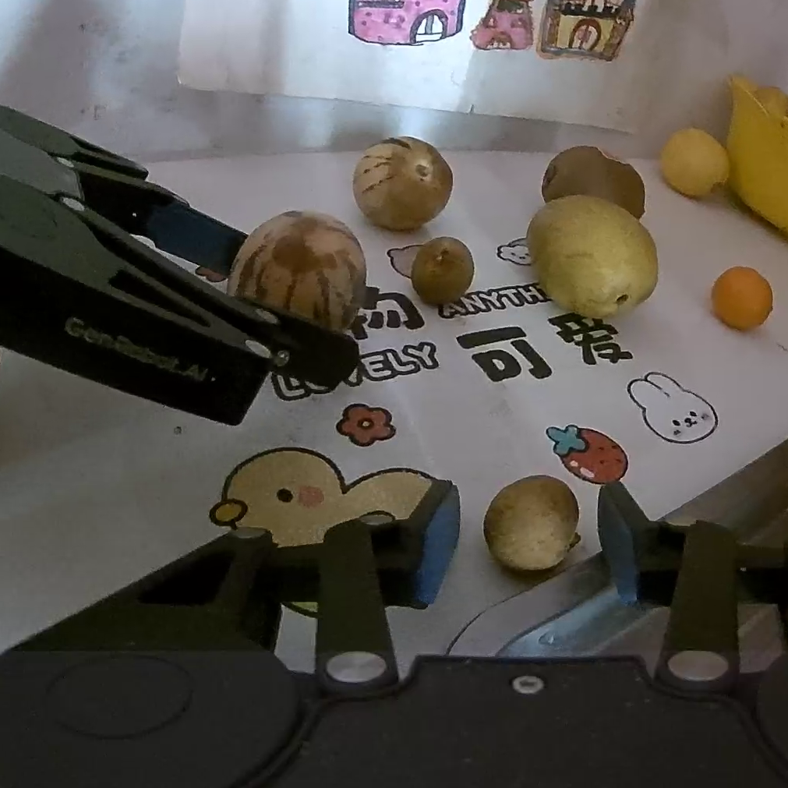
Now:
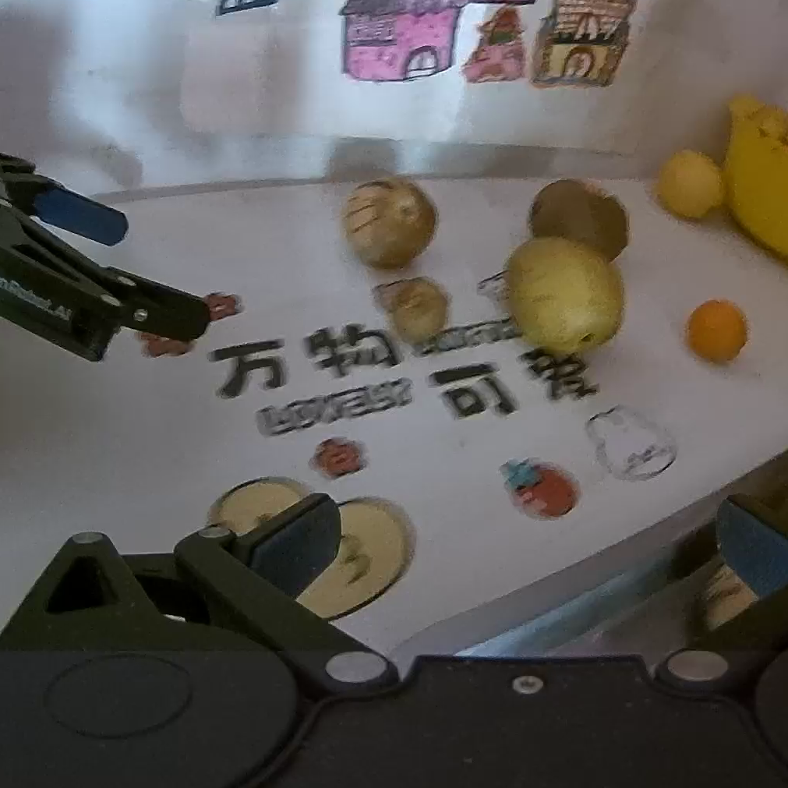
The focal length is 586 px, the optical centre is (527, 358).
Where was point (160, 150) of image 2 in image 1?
[154, 110]
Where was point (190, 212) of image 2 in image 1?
[183, 177]
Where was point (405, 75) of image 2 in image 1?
[413, 39]
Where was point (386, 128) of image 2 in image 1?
[391, 94]
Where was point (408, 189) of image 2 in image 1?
[424, 148]
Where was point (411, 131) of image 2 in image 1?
[417, 98]
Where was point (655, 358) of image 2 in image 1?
[683, 325]
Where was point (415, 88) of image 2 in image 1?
[422, 53]
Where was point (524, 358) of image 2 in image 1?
[552, 322]
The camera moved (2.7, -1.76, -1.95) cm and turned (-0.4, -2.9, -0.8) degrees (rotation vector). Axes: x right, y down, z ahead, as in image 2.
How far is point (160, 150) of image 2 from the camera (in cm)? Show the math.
Match in image 1: (154, 110)
Lens distortion: too large to triangulate
Estimated depth ≈ 29.2 cm
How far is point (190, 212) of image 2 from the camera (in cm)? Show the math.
Match in image 1: (183, 177)
Lens distortion: too large to triangulate
Estimated depth ≈ 30.3 cm
